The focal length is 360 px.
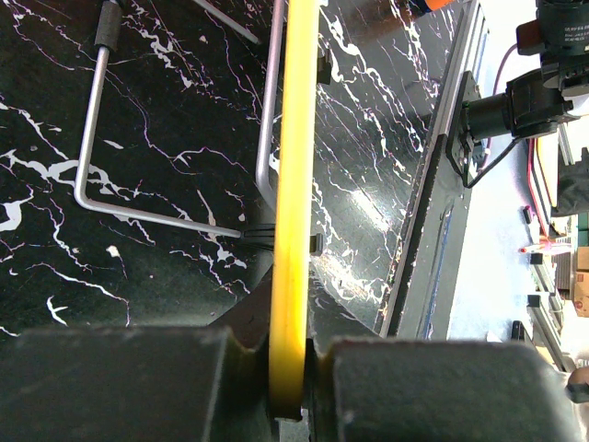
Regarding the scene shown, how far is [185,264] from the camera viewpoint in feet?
0.739

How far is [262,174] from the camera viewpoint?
10.79 inches

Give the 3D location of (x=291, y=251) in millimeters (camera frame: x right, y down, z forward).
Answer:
(-1, 5, 61)

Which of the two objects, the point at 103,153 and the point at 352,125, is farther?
the point at 352,125

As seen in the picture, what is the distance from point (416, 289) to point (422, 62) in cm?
31.6

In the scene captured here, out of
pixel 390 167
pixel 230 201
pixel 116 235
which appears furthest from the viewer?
pixel 390 167

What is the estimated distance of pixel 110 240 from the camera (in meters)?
0.195

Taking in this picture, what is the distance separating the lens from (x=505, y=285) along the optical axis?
2.282ft

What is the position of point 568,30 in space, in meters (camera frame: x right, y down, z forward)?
(0.194, -0.138, 0.253)

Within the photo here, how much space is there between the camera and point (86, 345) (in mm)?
33

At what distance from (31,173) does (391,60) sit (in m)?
0.402

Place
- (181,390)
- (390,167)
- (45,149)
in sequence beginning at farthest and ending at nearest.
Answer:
(390,167)
(45,149)
(181,390)

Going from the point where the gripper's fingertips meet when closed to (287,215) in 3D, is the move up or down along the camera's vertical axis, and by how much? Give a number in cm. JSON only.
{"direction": "up", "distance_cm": 2.1}

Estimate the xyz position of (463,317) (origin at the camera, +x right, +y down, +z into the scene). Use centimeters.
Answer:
(24.9, 13.8, 52.9)

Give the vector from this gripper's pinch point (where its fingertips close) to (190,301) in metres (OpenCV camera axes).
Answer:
(-0.064, 0.029, 0.077)

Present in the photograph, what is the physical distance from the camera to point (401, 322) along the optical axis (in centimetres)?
40.5

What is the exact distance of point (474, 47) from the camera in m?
0.670

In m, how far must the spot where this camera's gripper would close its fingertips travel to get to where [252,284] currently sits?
0.119

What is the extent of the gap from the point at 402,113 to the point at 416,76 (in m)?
0.077

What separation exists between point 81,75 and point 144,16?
59mm

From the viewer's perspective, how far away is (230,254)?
0.819 ft

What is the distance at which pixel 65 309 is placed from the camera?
0.582 feet

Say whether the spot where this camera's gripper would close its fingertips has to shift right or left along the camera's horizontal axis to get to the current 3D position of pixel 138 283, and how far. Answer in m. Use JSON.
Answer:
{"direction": "left", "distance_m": 0.088}

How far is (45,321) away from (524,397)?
0.659ft

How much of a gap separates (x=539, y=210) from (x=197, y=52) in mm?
980

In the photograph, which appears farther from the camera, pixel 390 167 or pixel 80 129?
pixel 390 167

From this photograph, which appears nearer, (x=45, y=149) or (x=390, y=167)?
(x=45, y=149)
